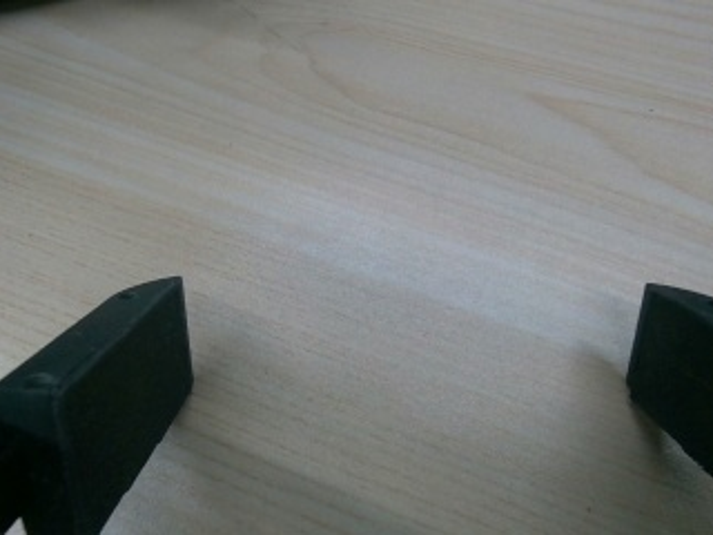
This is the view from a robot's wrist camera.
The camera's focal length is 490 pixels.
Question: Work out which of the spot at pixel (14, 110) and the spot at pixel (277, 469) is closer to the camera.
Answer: The spot at pixel (277, 469)

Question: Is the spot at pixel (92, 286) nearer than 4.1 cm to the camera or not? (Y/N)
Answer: N

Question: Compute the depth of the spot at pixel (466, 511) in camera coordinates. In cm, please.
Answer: 6.2 cm

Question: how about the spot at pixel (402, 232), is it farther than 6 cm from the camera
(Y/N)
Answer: Y

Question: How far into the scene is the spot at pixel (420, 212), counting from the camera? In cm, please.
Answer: 8.5 cm

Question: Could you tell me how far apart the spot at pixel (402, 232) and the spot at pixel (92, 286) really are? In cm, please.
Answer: 5.2 cm

